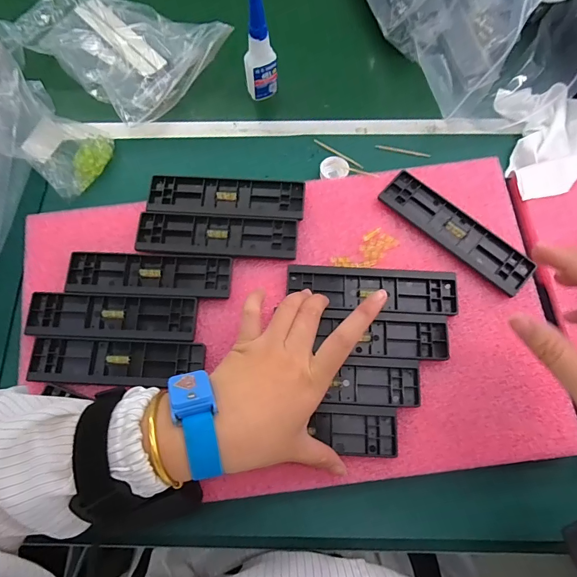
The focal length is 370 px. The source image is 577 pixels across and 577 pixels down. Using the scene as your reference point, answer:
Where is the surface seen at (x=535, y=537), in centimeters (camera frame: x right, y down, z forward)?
(20.6, 20.9, 30.1)

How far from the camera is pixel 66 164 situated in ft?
1.36

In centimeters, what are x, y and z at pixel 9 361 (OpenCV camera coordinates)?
(-28.1, 7.5, 36.4)

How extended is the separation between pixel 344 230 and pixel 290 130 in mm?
150

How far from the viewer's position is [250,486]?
0.30 metres

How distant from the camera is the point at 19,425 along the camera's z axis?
8.48 inches

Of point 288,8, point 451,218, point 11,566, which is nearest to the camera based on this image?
point 11,566

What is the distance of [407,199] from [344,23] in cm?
31.9

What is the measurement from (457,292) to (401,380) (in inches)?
4.03

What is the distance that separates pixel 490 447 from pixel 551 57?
432mm

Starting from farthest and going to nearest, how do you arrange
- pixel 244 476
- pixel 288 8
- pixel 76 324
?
pixel 288 8 → pixel 76 324 → pixel 244 476

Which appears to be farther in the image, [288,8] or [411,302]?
[288,8]

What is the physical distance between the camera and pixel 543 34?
45.7cm

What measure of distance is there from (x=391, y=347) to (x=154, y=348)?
0.713 ft

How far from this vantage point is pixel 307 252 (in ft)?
1.23

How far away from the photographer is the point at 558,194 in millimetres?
393

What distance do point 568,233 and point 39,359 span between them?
0.52m

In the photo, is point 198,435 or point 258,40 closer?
point 198,435

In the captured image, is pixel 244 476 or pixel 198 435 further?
pixel 244 476

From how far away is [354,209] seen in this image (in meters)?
0.39

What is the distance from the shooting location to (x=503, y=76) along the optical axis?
47.5 cm

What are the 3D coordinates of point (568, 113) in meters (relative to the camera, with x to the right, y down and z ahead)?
(0.302, -0.187, 0.428)

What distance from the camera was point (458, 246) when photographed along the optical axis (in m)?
0.37
